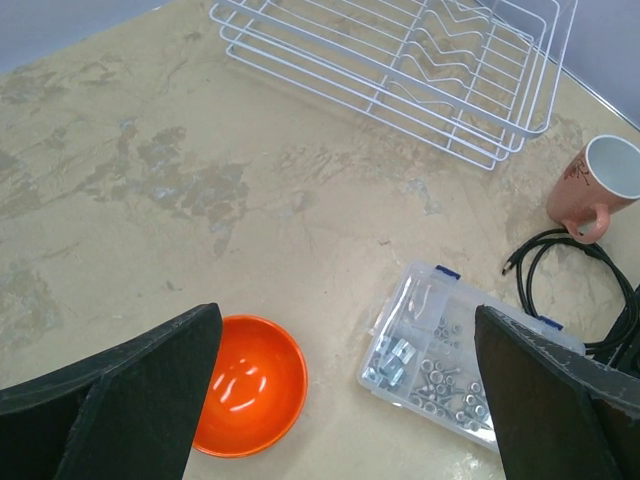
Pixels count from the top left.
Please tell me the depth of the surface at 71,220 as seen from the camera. The surface at 71,220 sits about 47 centimeters away.
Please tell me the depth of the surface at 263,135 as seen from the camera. The surface at 263,135 sits about 53 centimeters away.
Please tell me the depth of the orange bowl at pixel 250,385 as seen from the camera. The orange bowl at pixel 250,385 sits about 39 centimeters away.
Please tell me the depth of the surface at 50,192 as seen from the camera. The surface at 50,192 sits about 48 centimeters away.
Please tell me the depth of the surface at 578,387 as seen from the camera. The surface at 578,387 sits about 7 centimeters away.
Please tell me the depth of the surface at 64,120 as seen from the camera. The surface at 64,120 sits about 52 centimeters away.
